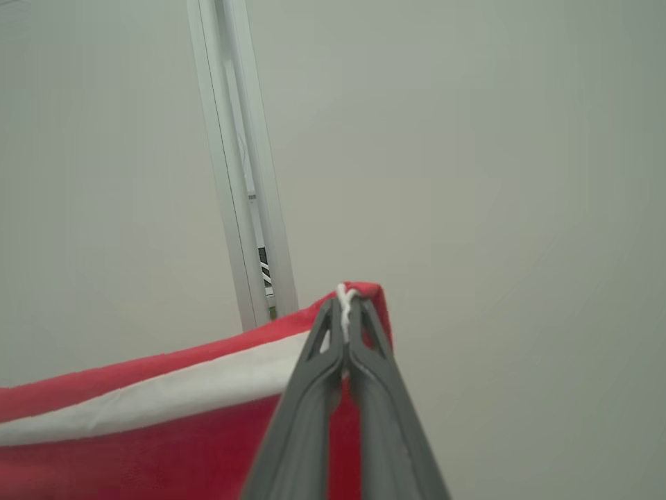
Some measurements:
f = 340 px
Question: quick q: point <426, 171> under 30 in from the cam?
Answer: Yep

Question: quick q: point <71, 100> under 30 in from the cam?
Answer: Yep

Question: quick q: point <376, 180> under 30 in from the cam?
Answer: Yep

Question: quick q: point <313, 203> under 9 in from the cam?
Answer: Nope

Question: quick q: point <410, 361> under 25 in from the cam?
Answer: Yep

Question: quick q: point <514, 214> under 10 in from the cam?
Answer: Nope

